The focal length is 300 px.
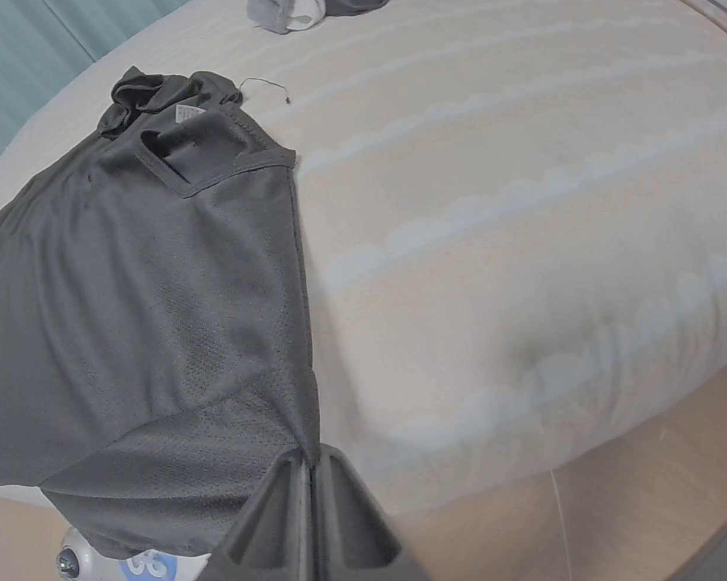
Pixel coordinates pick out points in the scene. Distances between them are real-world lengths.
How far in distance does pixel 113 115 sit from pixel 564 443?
478 millimetres

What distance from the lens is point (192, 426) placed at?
104 mm

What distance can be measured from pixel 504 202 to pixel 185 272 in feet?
0.520

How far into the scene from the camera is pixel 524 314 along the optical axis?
117 millimetres

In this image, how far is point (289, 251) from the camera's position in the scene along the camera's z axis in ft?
0.432

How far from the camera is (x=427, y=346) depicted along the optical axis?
119 millimetres

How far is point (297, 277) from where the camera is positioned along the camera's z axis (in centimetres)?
12.8

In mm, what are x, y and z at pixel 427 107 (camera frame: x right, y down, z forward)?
(44, -114, 178)

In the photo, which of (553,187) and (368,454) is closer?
(368,454)

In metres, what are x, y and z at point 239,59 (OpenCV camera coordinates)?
(-0.128, -0.265, 0.275)

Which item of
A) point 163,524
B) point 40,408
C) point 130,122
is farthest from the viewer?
point 130,122

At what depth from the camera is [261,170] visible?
15.2 cm

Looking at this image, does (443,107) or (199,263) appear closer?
(199,263)

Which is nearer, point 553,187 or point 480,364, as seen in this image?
point 480,364

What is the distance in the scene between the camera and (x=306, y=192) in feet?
0.534

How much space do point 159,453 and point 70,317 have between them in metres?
0.116

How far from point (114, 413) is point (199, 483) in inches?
2.41

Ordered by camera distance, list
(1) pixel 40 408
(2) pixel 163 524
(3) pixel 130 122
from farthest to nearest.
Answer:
(3) pixel 130 122
(1) pixel 40 408
(2) pixel 163 524

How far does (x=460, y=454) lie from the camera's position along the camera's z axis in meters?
0.109

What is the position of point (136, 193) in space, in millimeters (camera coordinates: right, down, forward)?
(-154, -70, 169)

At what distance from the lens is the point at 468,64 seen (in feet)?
0.639

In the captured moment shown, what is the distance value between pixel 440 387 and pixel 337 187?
0.366ft

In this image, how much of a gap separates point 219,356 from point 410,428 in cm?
8.1
